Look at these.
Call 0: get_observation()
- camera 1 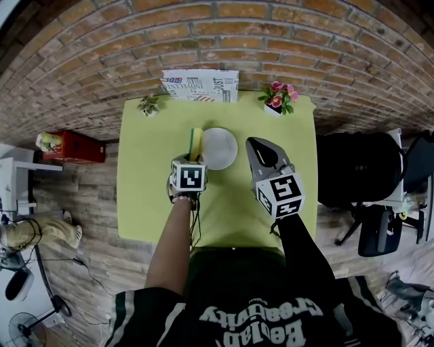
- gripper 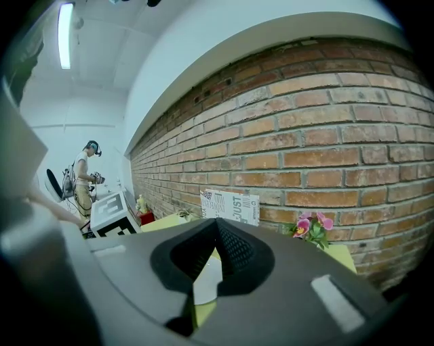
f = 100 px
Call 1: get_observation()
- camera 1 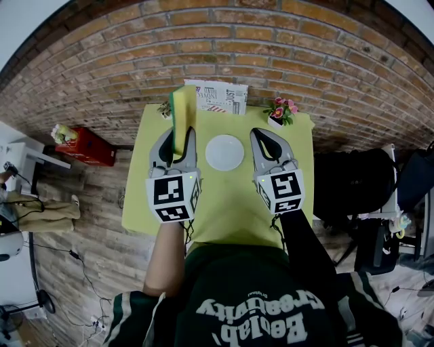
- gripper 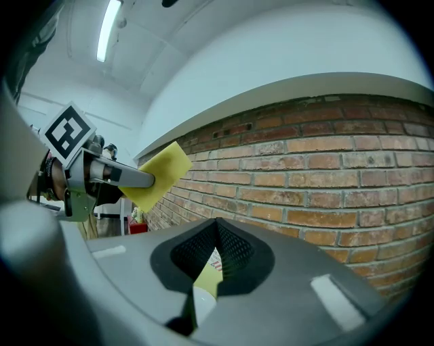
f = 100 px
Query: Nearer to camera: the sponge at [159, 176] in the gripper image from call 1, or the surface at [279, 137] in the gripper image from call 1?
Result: Pretty sure it's the sponge at [159, 176] in the gripper image from call 1.
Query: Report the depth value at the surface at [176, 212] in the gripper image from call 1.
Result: Approximately 64.5 cm.
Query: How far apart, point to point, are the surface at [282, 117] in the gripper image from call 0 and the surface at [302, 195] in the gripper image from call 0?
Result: About 23.9 cm apart.
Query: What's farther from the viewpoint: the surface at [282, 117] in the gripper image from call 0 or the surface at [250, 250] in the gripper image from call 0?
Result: It's the surface at [282, 117] in the gripper image from call 0.
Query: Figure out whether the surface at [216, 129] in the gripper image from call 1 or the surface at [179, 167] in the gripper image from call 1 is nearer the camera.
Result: The surface at [179, 167] in the gripper image from call 1 is closer.
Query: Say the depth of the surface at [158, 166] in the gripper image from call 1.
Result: The surface at [158, 166] in the gripper image from call 1 sits about 18.4 cm away.
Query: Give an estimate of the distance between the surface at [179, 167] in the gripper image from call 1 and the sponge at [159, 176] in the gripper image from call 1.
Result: Roughly 4.5 cm in a straight line.
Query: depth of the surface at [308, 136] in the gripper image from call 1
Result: About 26.8 cm.
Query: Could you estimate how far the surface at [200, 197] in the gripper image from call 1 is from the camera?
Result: Looks like 52.4 cm.
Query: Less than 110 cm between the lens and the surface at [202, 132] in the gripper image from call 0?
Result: Yes
